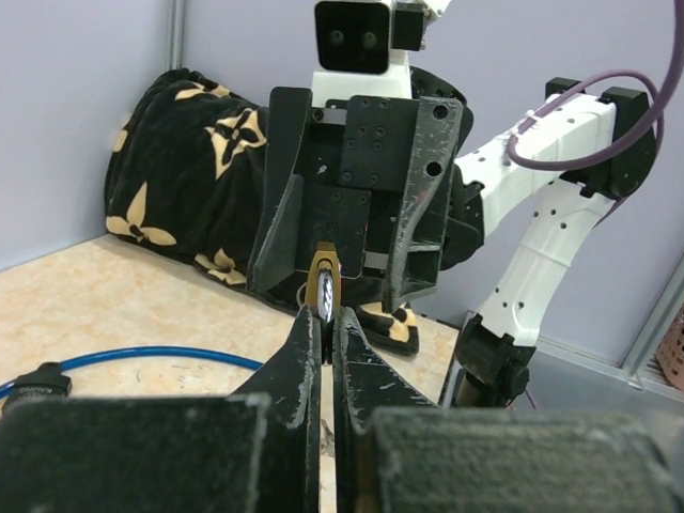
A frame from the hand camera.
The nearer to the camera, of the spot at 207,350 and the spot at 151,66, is the spot at 207,350.
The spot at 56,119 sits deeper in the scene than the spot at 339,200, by 51.1 centimetres.
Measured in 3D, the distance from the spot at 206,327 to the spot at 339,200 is 51.9 centimetres.
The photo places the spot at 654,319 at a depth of 79.6 centimetres.
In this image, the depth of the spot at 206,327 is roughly 70.8 centimetres.
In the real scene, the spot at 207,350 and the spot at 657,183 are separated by 73.7 centimetres, point to point.
